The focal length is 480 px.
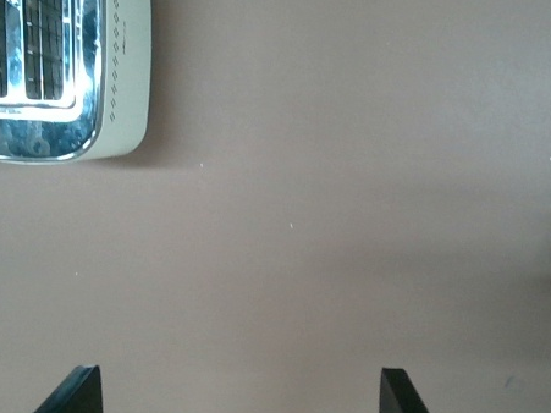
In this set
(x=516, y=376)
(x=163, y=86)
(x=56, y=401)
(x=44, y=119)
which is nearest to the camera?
(x=56, y=401)

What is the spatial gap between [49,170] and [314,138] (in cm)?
34.7

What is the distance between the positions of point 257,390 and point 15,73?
483mm

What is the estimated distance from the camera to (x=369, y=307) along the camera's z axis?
629 millimetres

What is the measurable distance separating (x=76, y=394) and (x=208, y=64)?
51.5cm

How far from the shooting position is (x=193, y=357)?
64.3 cm

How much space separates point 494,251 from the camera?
616mm

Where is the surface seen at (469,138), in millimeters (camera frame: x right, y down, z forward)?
(244, -85, 598)

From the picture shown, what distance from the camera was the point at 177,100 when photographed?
0.60 m

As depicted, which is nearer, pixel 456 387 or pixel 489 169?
pixel 489 169

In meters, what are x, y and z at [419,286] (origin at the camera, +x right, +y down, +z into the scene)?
(0.190, 0.106, 0.624)

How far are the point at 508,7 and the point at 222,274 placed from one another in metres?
0.48

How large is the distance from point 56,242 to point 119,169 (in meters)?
0.13

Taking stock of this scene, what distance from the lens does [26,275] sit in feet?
2.07

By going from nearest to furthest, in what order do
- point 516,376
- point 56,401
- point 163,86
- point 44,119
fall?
1. point 56,401
2. point 44,119
3. point 163,86
4. point 516,376

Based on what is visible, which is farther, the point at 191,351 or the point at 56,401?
the point at 191,351

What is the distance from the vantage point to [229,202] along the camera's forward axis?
2.015 ft

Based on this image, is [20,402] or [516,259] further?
[20,402]

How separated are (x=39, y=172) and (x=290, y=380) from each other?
435mm

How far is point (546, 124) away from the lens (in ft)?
1.95

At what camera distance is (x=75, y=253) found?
62.7 centimetres

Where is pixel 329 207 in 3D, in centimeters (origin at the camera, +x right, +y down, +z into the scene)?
(6.9, 0.1, 61.2)

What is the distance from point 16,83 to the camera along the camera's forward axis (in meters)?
0.44
